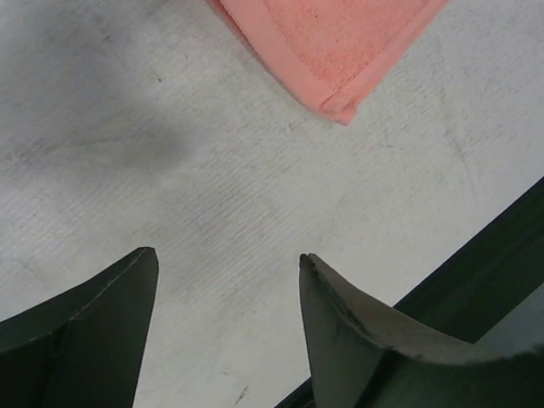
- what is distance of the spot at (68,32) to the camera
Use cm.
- Estimated at 15.5 centimeters.
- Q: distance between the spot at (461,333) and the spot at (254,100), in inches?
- My estimate is 12.4 inches.
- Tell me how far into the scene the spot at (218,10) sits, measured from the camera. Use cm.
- It's about 17.9 centimeters away.
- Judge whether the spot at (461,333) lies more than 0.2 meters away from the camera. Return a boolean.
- True
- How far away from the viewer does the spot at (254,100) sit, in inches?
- Maybe 8.0 inches.
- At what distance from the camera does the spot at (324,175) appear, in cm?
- The spot at (324,175) sits about 24.5 centimeters away.
